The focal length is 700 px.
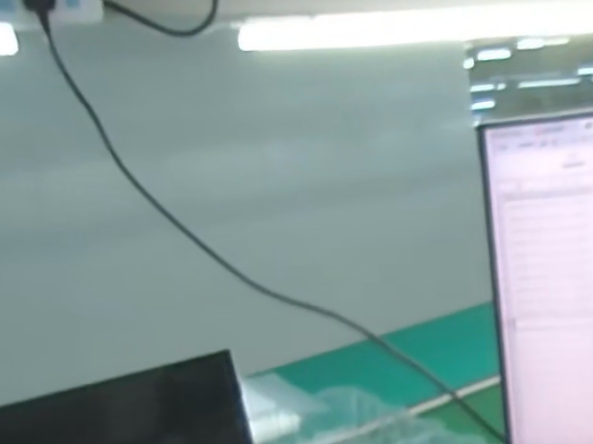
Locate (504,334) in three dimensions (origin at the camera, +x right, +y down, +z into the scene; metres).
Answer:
(0.172, 0.093, 0.561)

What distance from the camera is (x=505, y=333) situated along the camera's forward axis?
0.558 metres

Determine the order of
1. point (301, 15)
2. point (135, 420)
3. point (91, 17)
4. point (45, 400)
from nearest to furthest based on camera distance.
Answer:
point (45, 400)
point (135, 420)
point (91, 17)
point (301, 15)

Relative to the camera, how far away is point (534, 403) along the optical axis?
0.565 meters

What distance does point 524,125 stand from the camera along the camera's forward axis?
534 mm

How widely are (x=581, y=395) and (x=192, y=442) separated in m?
0.325

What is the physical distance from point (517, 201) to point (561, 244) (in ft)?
0.163

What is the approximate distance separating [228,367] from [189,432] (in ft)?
0.148

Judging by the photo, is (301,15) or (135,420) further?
(301,15)

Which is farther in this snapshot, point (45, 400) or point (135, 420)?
point (135, 420)

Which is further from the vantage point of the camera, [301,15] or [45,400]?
[301,15]

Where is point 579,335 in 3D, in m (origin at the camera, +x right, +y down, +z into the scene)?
(0.231, 0.093, 0.547)

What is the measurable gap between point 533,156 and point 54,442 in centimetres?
39.4

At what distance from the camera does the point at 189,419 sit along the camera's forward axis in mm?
433

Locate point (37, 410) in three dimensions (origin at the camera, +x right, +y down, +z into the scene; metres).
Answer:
(-0.154, 0.113, 0.428)

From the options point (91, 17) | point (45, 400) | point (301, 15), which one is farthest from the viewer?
point (301, 15)

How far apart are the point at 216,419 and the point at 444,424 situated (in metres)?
0.490

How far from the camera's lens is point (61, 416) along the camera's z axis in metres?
0.448

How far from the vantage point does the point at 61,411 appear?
17.66 inches

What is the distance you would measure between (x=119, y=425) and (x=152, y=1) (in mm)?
529

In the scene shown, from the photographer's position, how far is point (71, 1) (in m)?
0.788

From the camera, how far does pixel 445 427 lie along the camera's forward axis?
84.0 cm

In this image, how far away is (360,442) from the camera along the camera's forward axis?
0.967 meters
